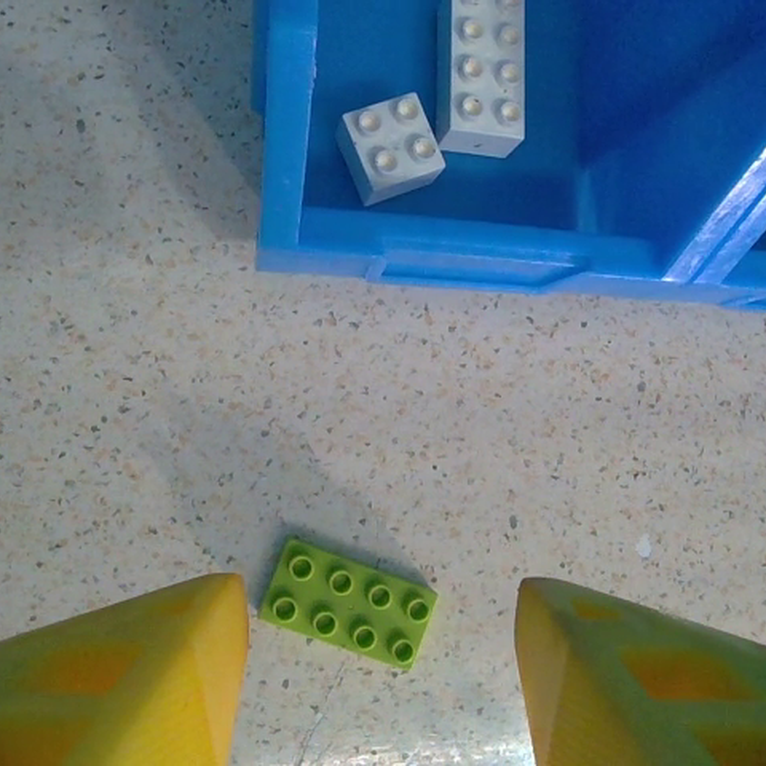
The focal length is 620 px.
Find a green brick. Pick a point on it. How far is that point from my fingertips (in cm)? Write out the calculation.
Where the fingertips would meet: at (380, 610), depth ≈ 9.3 cm
Green brick: at (383, 610), depth ≈ 23.6 cm
Forward = object depth − fingertip depth = 23.6 − 9.3 = 14.3 cm
Right of the fingertips ≈ 0.3 cm
Down from the fingertips ≈ 5.3 cm
Total distance = √(forward² + right² + down²) = √(14.3² + 0.3² + 5.3²) = 15.3 cm
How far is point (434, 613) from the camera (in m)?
0.252
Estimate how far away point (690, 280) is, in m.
0.222
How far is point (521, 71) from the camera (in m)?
0.250
